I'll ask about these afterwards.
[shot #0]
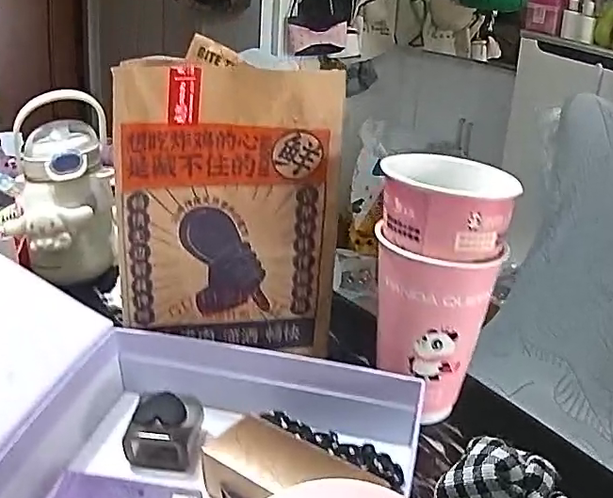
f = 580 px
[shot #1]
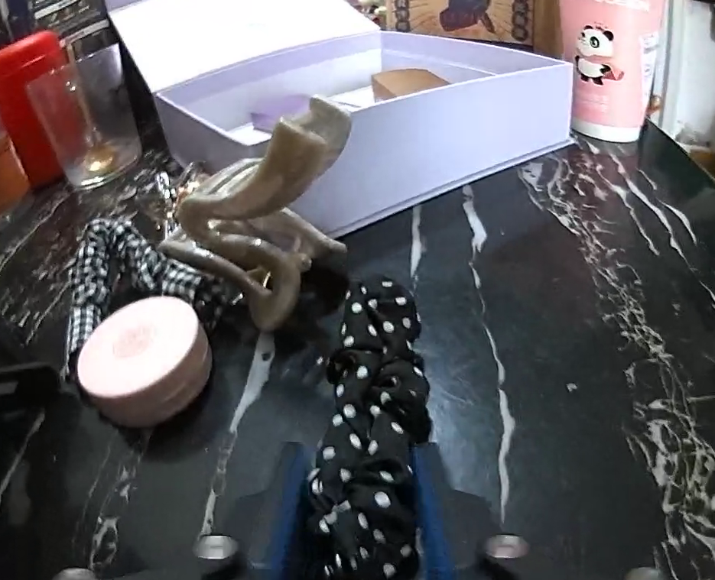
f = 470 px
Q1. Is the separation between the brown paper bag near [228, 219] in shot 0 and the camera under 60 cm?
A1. Yes

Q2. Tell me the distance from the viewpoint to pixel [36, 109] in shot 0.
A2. 51 cm or so.

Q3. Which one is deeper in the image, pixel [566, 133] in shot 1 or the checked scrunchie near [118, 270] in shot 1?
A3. The more distant is pixel [566, 133] in shot 1.

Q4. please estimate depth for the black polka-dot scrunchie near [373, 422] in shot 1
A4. It's about 12 cm away.

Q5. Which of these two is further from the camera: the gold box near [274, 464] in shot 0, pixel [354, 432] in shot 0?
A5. Pixel [354, 432] in shot 0 lies farther out.

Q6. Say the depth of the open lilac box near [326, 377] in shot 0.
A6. Roughly 36 cm from the viewpoint.

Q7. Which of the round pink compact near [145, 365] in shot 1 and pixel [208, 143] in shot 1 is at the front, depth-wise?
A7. The round pink compact near [145, 365] in shot 1.

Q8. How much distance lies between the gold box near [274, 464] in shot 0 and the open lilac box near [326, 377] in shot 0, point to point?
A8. It comes to 8 cm.

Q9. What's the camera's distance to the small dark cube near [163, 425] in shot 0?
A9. That's 33 cm.

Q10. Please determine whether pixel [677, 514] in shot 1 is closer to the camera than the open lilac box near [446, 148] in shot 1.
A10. Yes

